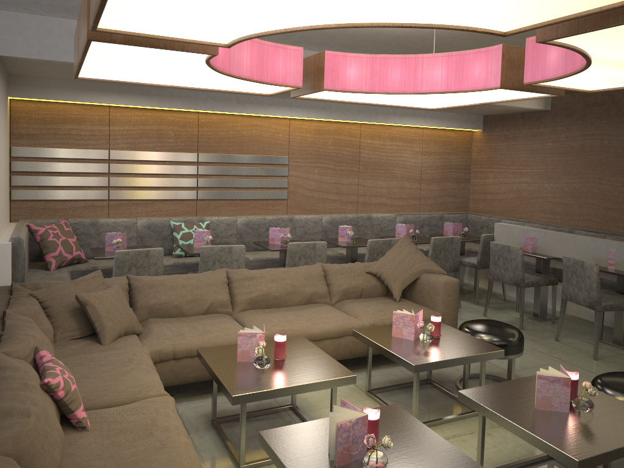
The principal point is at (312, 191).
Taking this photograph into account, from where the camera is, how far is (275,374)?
272 centimetres

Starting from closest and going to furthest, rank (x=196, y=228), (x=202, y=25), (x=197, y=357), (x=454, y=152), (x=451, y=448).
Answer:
(x=202, y=25) < (x=451, y=448) < (x=197, y=357) < (x=196, y=228) < (x=454, y=152)

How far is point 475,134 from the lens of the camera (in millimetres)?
7464

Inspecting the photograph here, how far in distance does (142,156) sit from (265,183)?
1.40m

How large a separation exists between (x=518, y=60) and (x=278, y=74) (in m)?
1.27

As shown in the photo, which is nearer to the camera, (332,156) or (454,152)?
(332,156)

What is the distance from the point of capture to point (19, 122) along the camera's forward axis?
16.7 feet

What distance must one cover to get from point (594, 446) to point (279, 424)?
1625 mm

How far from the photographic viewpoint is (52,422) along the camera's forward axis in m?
1.85

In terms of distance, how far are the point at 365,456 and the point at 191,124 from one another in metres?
4.48

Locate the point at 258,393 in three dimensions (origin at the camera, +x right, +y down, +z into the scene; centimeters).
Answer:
(-25, 94, 251)

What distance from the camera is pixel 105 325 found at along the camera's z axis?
3.13 m

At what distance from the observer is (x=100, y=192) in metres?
5.42

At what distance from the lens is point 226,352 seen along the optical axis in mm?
3001

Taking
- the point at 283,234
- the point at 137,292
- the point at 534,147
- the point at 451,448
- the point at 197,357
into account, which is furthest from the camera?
the point at 534,147

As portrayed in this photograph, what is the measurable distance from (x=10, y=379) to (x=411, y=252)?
305 centimetres

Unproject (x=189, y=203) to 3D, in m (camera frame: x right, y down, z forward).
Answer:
(-1.32, 0.13, 5.84)

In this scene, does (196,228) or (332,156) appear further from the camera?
(332,156)

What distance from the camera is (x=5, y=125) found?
4.64 m

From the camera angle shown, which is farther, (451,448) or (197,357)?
(197,357)

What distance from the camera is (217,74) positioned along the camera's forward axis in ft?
8.72

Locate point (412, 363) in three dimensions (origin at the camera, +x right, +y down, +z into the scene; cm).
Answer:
(55, 93, 293)

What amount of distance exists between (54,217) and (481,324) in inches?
160
